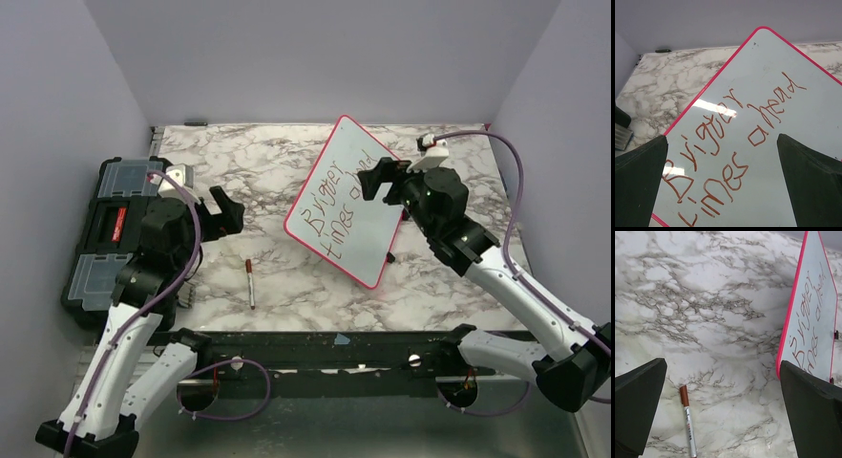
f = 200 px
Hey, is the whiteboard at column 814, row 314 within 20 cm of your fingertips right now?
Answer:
no
